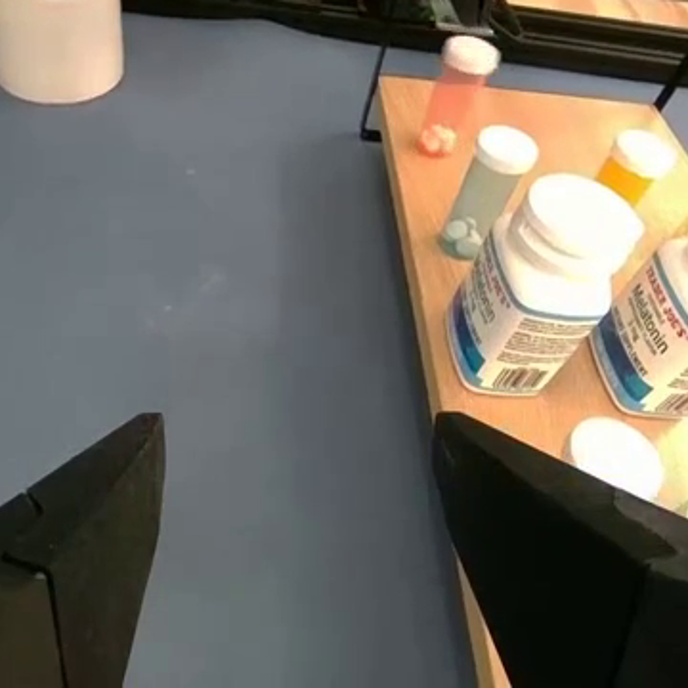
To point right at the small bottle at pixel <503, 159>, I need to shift 0.096 meters to the right and 0.034 meters up.
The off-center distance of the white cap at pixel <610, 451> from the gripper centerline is 0.093 meters to the right.
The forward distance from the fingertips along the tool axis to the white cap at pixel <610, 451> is 0.062 meters.
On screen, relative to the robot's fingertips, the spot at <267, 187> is higher.
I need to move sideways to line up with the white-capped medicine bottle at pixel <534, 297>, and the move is 0.087 meters to the right.
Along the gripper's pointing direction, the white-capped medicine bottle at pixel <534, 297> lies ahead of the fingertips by 0.114 meters.
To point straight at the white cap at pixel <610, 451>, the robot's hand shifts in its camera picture down.
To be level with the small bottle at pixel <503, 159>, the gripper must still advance 0.183 meters.
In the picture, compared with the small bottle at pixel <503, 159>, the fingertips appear lower.
